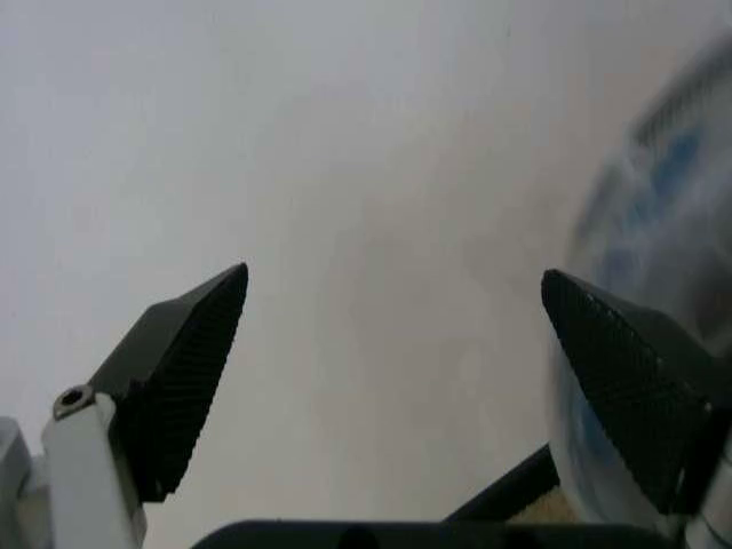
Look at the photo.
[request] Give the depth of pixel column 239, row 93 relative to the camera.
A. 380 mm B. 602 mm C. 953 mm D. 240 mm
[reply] A
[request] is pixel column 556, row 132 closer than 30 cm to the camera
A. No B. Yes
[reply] A
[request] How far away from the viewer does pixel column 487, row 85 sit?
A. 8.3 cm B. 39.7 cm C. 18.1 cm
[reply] B
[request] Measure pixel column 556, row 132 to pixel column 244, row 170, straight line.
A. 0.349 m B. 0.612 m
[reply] A
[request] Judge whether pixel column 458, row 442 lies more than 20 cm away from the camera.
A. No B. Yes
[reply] B
